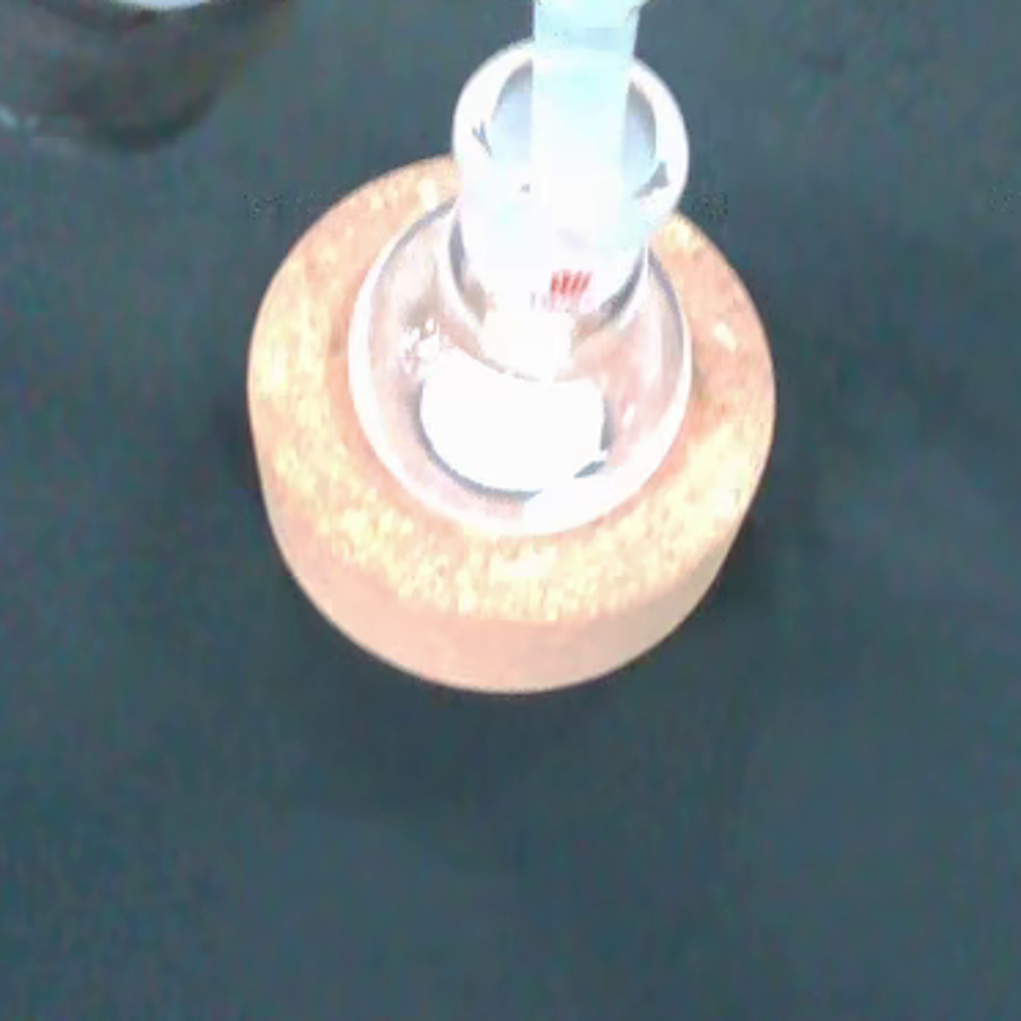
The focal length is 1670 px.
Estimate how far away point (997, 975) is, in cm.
25.6
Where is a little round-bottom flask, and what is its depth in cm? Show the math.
Location: (520, 347)
Edges: (363, 288), (671, 288)
Span in the image = 671 - 363 = 308 px
Physical span ~ 4.5 cm
Depth = focal length * physical span / span in the image = 1670 * 4.5 / 308 = 24.4 cm
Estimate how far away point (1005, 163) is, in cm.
30.9
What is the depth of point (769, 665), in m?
0.269
